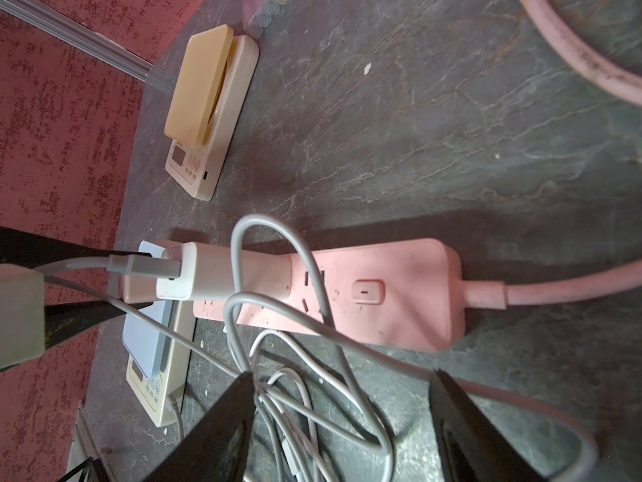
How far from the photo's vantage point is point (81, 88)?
62.4cm

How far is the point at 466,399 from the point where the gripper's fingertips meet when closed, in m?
0.041

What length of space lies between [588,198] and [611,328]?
4.5cm

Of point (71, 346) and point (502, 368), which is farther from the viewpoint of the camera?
point (71, 346)

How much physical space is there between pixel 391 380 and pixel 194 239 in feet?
0.944

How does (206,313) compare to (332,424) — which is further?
(206,313)

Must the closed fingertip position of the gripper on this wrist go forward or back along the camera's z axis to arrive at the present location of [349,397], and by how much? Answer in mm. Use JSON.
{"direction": "forward", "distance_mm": 64}

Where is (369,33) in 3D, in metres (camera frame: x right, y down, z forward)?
(0.035, -0.140, 0.191)

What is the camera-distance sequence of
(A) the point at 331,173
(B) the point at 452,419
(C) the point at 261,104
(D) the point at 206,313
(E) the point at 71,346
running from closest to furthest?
(B) the point at 452,419
(A) the point at 331,173
(D) the point at 206,313
(C) the point at 261,104
(E) the point at 71,346

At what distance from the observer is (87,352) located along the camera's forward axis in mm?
629

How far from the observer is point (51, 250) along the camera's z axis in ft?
0.537

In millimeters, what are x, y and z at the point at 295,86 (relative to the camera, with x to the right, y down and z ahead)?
(-23, -131, 246)

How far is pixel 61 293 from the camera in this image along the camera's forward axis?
599 millimetres

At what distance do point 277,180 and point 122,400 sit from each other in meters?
0.429

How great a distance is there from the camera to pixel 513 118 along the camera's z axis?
12.1cm

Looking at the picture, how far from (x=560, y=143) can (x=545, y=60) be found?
0.126 ft

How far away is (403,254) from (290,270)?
2.95 inches

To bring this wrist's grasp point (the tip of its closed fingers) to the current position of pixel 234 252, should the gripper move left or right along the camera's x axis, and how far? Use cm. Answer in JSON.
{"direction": "left", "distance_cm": 4.9}

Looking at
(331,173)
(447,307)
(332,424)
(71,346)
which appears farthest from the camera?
(71,346)

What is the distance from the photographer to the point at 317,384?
0.180 meters

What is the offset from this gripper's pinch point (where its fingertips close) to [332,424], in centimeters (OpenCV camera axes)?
(0.0, 5.4, 6.8)

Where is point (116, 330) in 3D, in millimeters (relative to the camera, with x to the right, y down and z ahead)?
(-366, 149, 513)

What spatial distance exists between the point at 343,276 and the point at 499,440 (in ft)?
0.286

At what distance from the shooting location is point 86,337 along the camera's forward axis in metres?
0.628

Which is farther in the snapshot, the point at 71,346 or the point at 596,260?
the point at 71,346

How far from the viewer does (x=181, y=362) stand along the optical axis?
298mm

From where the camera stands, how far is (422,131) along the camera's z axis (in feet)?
0.500
